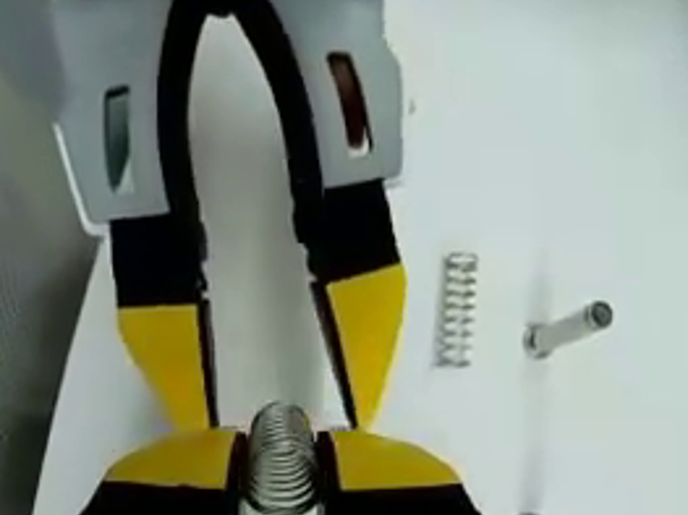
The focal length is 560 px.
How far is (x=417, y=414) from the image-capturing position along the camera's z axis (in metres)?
0.236

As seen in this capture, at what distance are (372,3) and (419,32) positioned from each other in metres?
0.192

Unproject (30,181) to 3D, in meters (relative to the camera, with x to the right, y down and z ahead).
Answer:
(-0.147, -0.033, 0.230)

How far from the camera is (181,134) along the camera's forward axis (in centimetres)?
13.4

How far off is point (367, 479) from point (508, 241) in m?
0.199

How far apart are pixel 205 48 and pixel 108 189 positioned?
7.43 inches

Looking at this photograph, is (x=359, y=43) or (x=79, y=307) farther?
(x=79, y=307)

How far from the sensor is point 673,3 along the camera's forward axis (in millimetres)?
360

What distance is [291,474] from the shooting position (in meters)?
0.105

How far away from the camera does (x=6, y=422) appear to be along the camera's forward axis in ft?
0.746

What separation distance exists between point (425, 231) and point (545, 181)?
0.077m

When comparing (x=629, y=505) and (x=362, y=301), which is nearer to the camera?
(x=362, y=301)

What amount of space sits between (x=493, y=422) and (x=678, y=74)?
27.9 centimetres

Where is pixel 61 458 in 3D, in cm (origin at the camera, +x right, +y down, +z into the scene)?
(-11.8, 9.1, 20.8)

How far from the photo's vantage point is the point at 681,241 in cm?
28.5

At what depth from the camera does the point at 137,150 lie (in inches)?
4.92

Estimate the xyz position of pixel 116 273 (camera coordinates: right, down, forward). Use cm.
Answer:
(-5.6, 0.5, 12.9)

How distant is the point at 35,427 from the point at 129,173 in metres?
0.194

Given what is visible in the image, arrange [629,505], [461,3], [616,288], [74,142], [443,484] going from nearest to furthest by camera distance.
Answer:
[443,484] < [74,142] < [629,505] < [616,288] < [461,3]

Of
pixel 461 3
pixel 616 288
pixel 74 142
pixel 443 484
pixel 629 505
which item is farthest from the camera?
pixel 461 3

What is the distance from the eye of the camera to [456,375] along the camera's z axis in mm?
244

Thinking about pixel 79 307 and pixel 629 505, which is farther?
pixel 79 307

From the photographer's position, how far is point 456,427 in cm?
23.6
